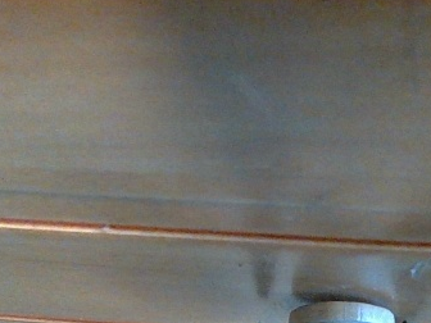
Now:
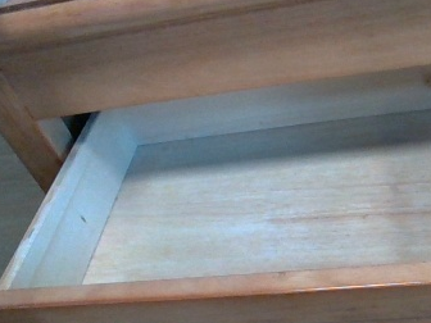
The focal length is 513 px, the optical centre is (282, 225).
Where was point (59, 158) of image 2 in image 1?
out of view
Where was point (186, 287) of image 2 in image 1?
out of view
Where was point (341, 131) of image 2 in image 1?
out of view
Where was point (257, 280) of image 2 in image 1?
out of view
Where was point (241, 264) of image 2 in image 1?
hidden
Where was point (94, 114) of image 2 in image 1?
out of view
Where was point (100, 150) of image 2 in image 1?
out of view
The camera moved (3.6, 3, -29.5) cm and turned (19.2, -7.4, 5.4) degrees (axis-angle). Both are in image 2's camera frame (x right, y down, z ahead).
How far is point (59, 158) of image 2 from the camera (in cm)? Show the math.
Same point in image 1: out of view, so can't triangulate
Depth by eye ≈ 44.8 cm
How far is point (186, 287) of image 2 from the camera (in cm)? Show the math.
Same point in image 1: out of view, so can't triangulate
Depth by eye ≈ 26.5 cm
